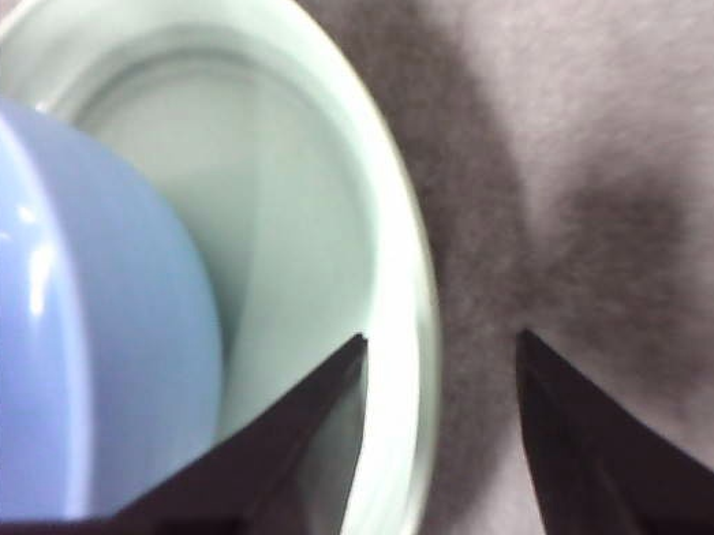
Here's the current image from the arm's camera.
Is the plate located at (x=160, y=47) within 0.074 metres of the gripper fingertips along a straight line? Yes or no?

No

Judging by the camera view, is the bowl located at (x=108, y=356) farther away than 0.11 metres from the gripper's fingertips, straight-line? Yes or no?

No

